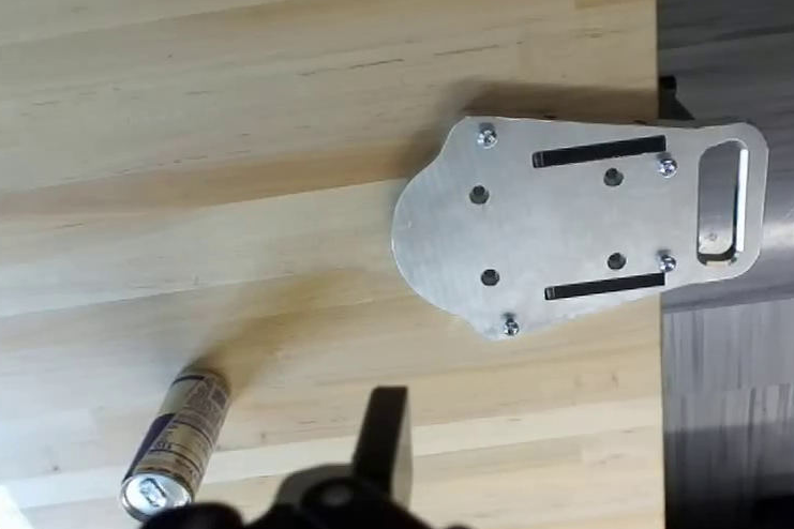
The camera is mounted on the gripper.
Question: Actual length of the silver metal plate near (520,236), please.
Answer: ~11.2 in

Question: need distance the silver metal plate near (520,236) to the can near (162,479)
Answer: ~12.5 in

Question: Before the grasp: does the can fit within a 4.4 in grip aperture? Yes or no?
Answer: yes

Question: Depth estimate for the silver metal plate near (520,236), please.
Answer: ~23.6 in

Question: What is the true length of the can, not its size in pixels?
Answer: ~5.4 in

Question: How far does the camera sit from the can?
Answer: ~22.1 in

